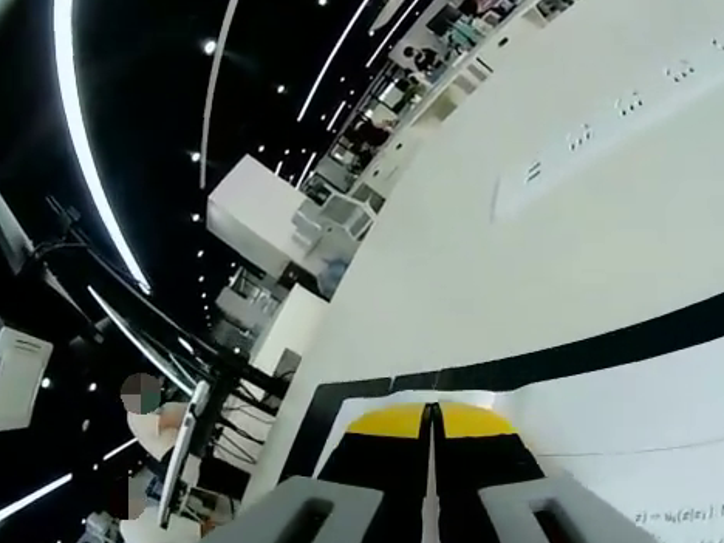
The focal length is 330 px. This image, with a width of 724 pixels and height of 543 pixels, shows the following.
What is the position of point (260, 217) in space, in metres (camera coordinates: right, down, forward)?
(-1.434, -0.733, 4.382)

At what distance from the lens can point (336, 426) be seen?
24.4cm

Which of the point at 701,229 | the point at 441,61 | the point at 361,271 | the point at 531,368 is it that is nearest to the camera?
the point at 701,229

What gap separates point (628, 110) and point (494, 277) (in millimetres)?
132

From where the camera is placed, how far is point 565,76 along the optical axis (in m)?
0.232

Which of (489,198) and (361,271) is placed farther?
(361,271)

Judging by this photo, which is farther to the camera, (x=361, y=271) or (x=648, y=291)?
(x=361, y=271)

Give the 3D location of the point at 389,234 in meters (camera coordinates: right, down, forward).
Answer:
(0.041, -0.057, 0.497)

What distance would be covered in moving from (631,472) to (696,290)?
57 millimetres

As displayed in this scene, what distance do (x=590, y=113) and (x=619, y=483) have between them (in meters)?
0.217

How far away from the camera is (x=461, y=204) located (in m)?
0.283

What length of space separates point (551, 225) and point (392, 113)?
5.283 meters

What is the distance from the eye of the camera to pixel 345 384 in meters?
0.281

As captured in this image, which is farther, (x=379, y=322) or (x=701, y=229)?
(x=379, y=322)

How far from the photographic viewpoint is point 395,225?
1.623ft

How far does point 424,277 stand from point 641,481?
0.746ft

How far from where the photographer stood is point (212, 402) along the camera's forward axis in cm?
46.7

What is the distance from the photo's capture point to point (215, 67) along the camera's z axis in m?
2.554

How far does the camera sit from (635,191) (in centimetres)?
9.9

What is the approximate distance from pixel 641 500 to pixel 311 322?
1.970m

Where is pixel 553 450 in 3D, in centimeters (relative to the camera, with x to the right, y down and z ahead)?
(4.9, 5.0, 6.8)

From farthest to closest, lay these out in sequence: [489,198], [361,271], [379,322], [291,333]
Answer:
[291,333] → [361,271] → [379,322] → [489,198]

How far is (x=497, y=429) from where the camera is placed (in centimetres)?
8.4
